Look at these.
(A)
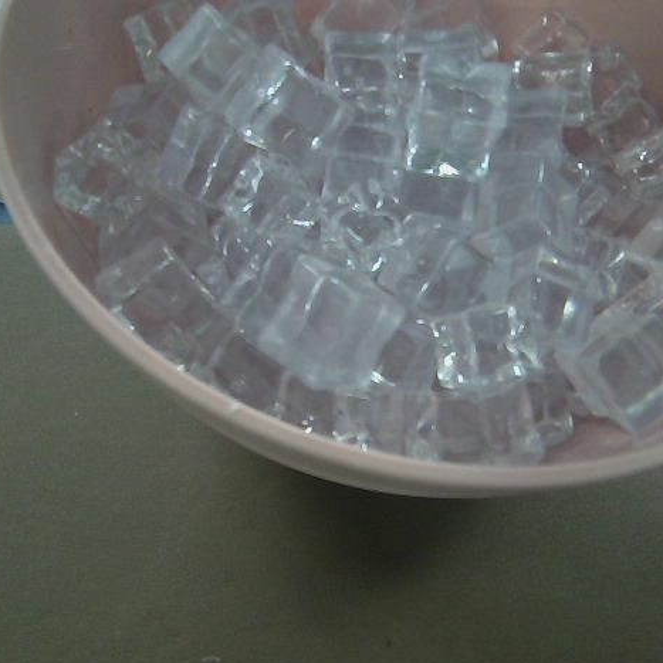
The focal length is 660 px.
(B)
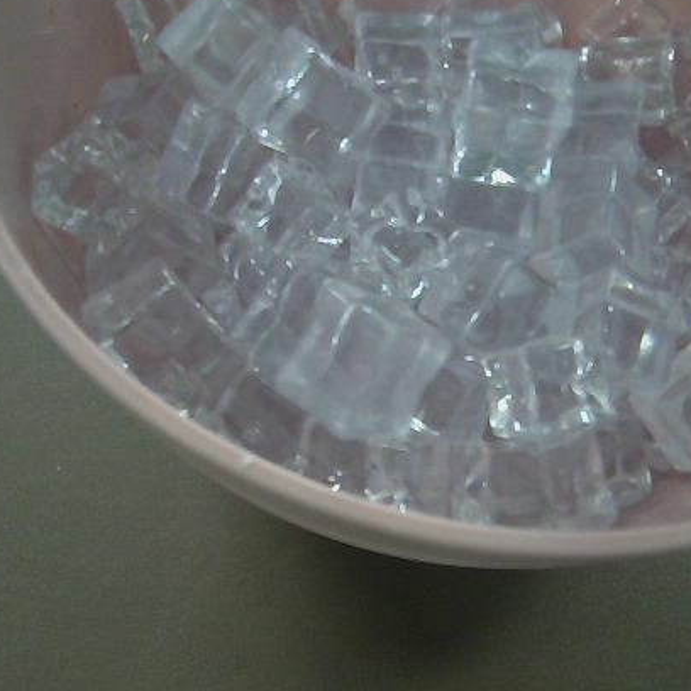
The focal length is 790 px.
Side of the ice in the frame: left.
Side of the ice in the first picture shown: left.
